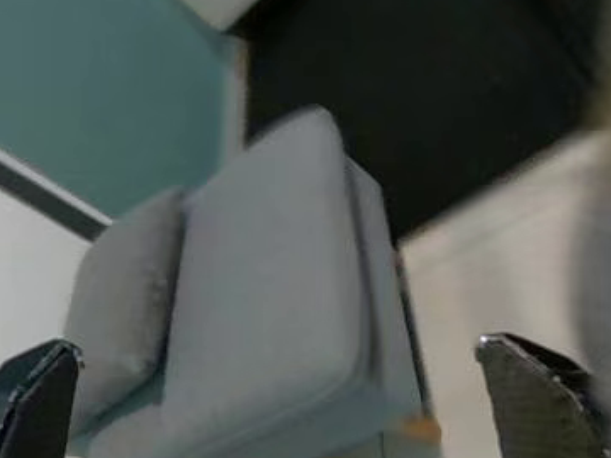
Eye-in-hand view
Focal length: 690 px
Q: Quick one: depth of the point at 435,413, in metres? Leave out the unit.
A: 1.128
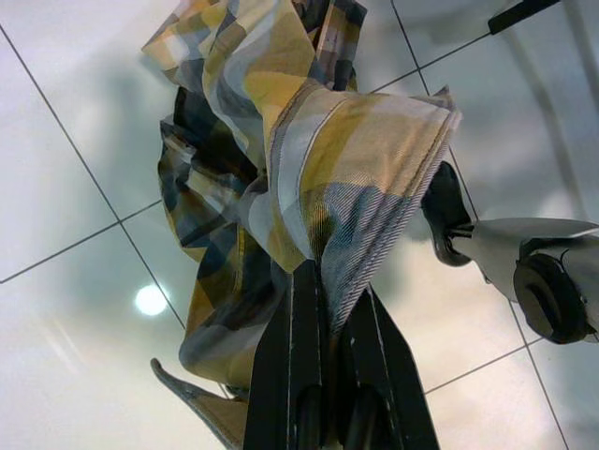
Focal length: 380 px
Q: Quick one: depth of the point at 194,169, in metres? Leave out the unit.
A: 0.579
